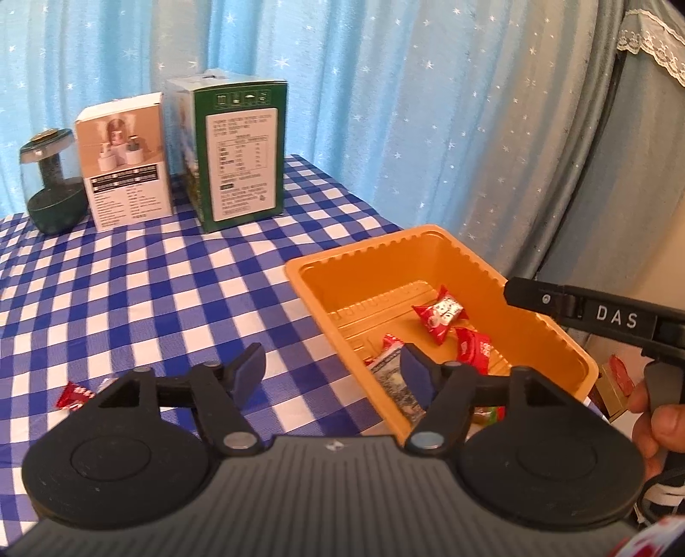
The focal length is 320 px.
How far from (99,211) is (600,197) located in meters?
1.288

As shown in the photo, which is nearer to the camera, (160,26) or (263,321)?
(263,321)

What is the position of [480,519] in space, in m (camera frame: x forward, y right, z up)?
(0.036, 0.024, -0.041)

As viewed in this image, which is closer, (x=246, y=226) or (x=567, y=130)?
(x=246, y=226)

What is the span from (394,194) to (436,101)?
29.0 cm

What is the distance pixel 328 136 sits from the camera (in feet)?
2.489

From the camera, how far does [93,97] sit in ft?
1.577

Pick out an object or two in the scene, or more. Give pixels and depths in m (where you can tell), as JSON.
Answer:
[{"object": "white product box", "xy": [124, 163], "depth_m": 0.364}, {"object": "green carton", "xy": [240, 154], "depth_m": 0.380}, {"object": "orange plastic tray", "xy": [485, 300], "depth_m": 0.328}, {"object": "dark glass jar", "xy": [51, 184]}]

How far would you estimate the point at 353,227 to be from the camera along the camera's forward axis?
46.1 centimetres

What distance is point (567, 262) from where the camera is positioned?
3.054ft

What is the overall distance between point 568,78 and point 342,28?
722mm

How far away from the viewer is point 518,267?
1.158 metres

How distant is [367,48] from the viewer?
0.607 m

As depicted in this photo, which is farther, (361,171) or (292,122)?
(361,171)

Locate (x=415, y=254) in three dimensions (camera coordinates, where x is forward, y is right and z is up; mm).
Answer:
(375, 98, 20)

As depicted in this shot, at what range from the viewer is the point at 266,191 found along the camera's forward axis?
0.436 metres

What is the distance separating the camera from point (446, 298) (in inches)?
12.99

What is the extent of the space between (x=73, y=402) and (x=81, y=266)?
0.219m
